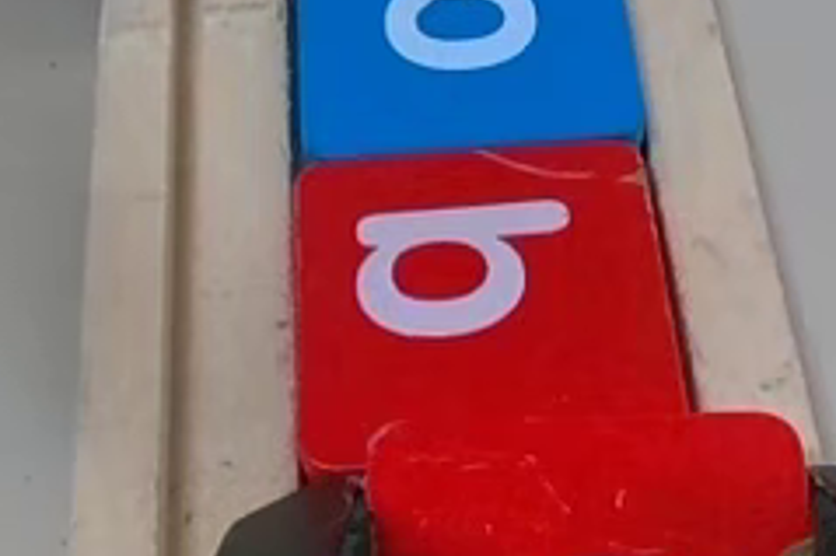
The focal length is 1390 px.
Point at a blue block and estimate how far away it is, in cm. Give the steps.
Pixel: (456, 26)
Edges: (299, 38), (628, 18)
Size in pixels = √((628 − 299)² + (38 − 18)²) = 330 px
True size ≈ 3.1 cm
Depth = focal length × true size ÷ size in pixels = 1390 × 3.1 ÷ 330 = 13.1 cm
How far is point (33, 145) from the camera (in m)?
0.136
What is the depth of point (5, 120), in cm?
13.8
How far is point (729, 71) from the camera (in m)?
0.135
